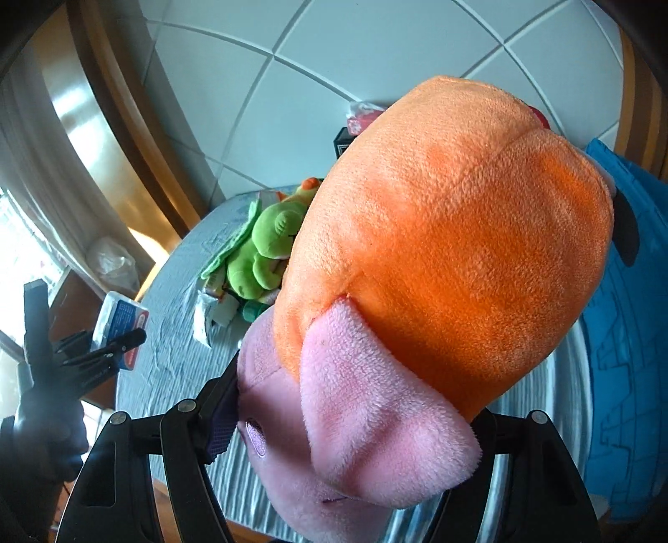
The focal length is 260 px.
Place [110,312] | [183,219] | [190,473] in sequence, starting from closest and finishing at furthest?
1. [190,473]
2. [110,312]
3. [183,219]

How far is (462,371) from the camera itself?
0.195 feet

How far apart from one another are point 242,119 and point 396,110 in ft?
2.544

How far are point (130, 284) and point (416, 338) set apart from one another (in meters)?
1.607

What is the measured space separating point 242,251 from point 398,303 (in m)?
0.439

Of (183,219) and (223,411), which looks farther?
(183,219)

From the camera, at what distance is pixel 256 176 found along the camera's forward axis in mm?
803

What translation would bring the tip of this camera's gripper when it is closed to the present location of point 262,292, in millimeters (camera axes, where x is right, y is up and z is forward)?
(-126, 24, 344)

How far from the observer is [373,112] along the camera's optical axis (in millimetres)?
483

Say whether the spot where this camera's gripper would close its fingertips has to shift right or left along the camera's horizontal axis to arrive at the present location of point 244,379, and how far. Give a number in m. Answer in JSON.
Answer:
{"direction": "left", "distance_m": 0.035}

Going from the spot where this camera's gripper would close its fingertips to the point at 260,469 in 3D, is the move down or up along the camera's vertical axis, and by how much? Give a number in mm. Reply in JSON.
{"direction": "down", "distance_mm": 38}

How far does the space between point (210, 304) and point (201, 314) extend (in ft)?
0.098

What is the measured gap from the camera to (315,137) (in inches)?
26.01

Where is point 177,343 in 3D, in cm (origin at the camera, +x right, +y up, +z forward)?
(-35.3, -13.4, 51.5)

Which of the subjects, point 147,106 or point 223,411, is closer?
point 223,411

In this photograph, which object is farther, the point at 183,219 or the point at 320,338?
the point at 183,219

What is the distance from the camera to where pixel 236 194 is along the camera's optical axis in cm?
87.4

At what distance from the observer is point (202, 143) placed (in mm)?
701

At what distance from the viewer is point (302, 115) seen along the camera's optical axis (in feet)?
1.992

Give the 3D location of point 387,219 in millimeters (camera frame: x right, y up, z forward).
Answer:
(14, 16, 60)

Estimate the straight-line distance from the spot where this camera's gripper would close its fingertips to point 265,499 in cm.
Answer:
35.5

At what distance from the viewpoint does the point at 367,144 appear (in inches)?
2.56

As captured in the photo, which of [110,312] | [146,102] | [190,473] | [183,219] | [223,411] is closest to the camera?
[190,473]

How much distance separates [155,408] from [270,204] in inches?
20.69

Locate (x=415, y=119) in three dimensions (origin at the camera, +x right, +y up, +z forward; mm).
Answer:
(23, 45, 56)

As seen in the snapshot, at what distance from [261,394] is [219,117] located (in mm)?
836

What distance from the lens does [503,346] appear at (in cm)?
5.4
